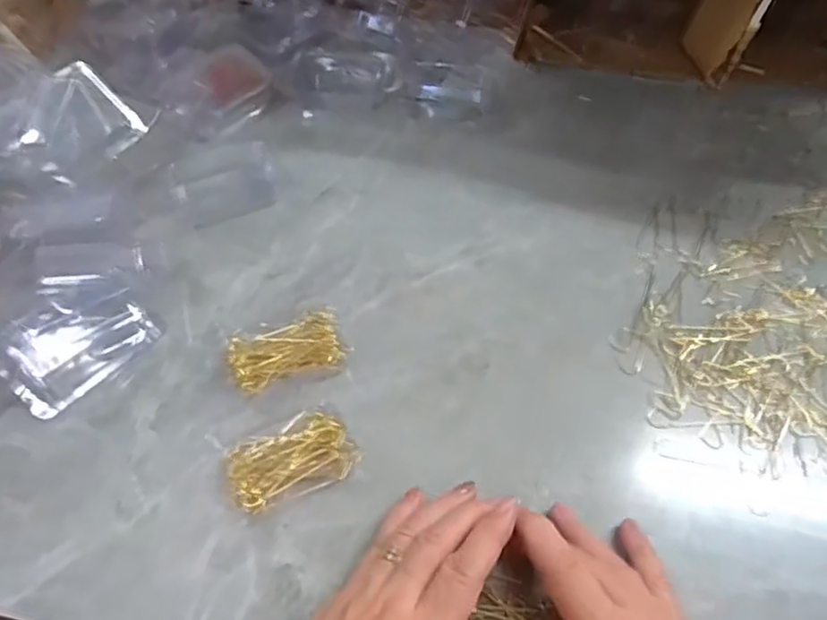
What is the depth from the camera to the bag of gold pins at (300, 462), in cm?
37.0
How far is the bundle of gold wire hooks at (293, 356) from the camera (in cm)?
41.3
